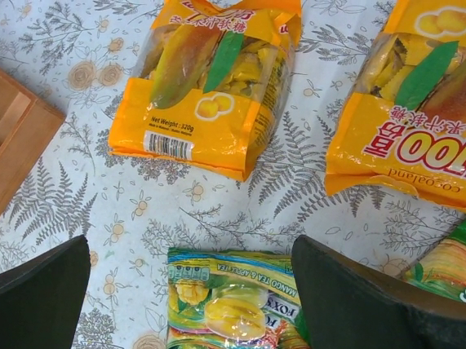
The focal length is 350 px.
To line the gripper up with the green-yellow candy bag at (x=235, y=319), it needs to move 1.4in right.
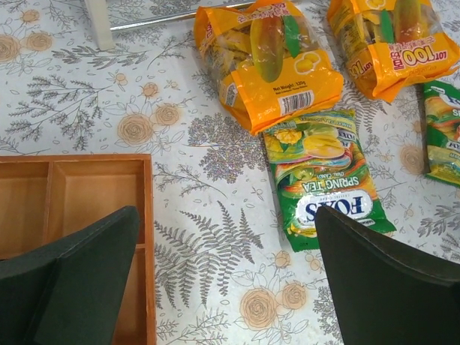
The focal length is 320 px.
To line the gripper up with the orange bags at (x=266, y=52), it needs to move 1.5in right.
